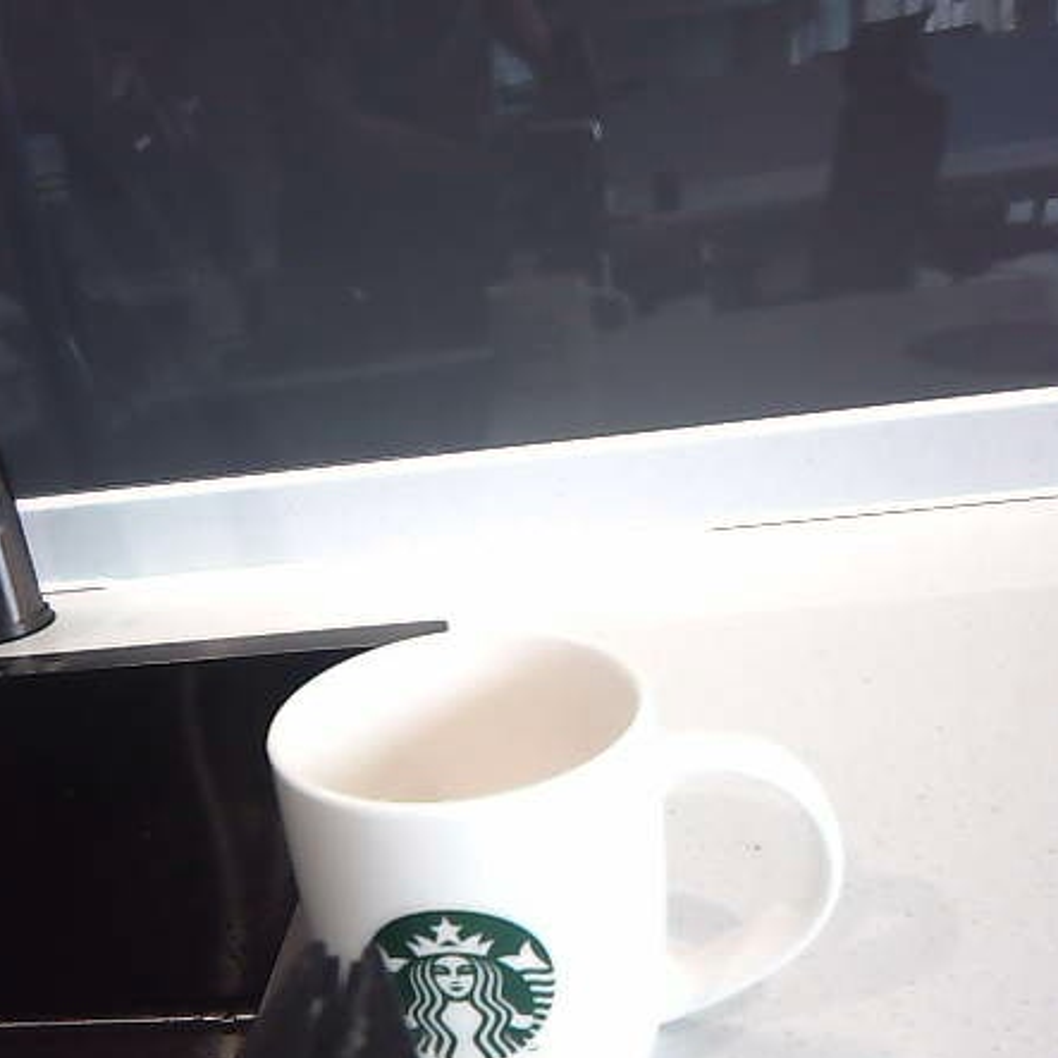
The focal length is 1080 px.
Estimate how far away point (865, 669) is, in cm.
42.8
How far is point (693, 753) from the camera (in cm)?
23.3
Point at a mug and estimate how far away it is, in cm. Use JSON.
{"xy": [433, 739], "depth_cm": 27.6}
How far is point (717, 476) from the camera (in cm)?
59.9
